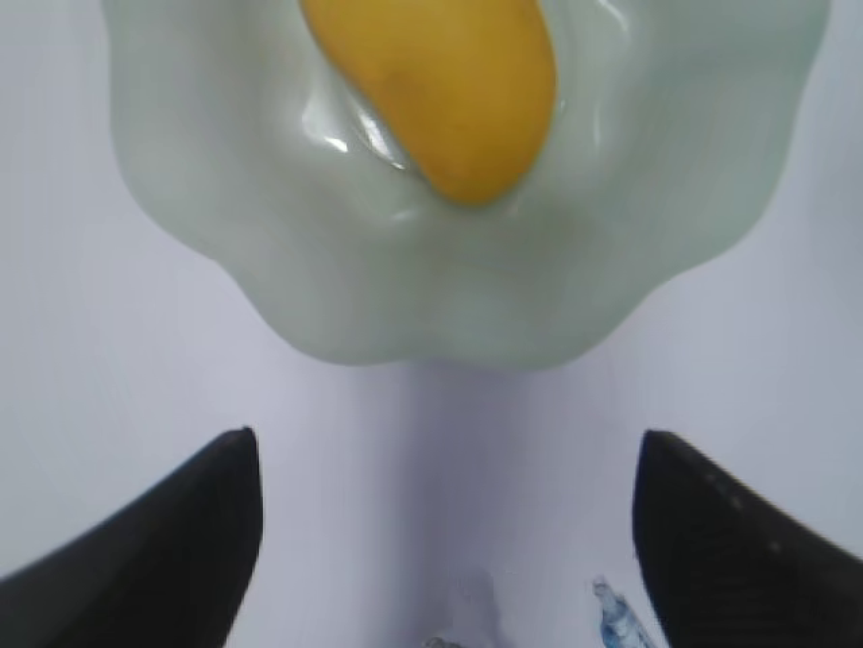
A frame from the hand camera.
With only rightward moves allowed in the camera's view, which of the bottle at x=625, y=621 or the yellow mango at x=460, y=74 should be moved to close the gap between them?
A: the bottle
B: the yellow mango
B

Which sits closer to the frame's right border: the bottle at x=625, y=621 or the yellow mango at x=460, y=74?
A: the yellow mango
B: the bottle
B

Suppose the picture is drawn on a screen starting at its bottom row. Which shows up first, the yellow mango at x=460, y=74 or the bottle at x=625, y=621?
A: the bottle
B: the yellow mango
A

